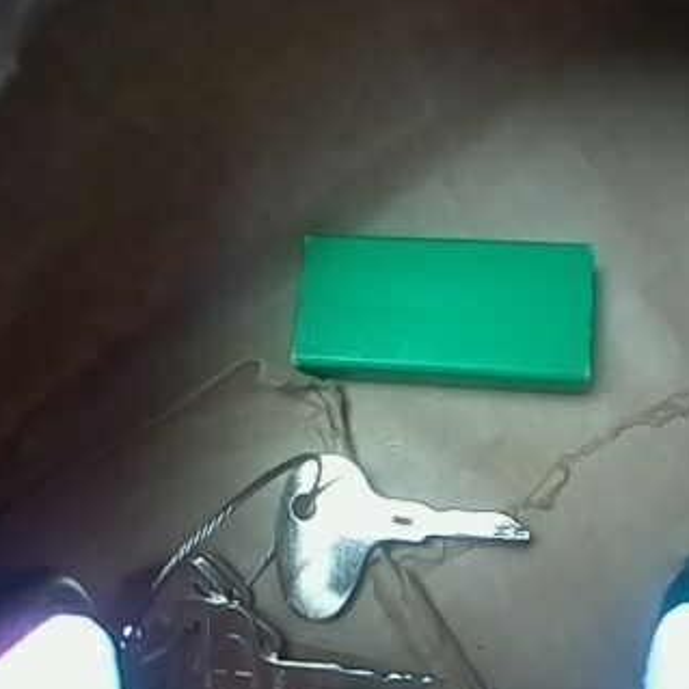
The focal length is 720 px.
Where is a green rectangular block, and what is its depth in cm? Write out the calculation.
Location: (484, 314)
Endpoints: (298, 307), (592, 318)
Span in pixels = √((592 - 298)² + (318 - 307)²) = 294 px
Actual span ≈ 6.0 cm
Depth = focal length × actual span / span in pixels = 720 × 6.0 / 294 = 14.7 cm
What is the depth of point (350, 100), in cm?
15.1
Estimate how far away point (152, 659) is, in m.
0.15
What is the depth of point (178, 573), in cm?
15.3
